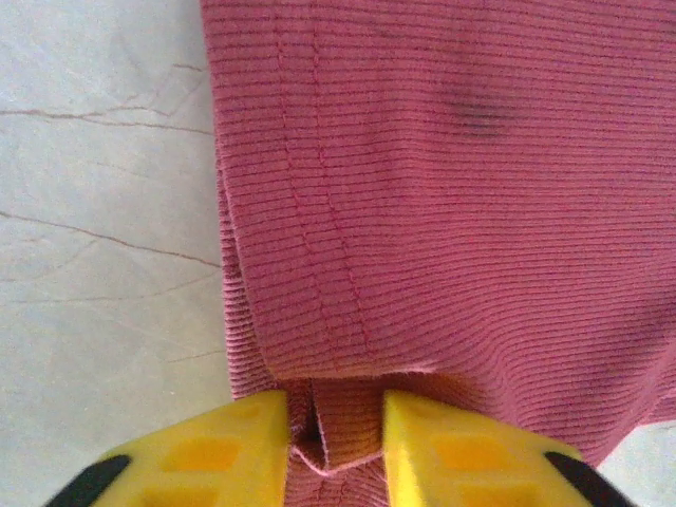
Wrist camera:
**At what distance from the camera does the point at (189, 398) appear? I need it in inches. Format: JSON**
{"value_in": 3.5}

**Estimate how far from the lens the point at (263, 476) is. I need it in inches. Format: JSON**
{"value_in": 2.6}

**Give me the direct distance from the point at (479, 388) to the point at (319, 293). I need it in inches. Format: JSON**
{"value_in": 1.5}

**distance from camera to the point at (479, 388)? I need it in inches. Format: JSON**
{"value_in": 3.2}

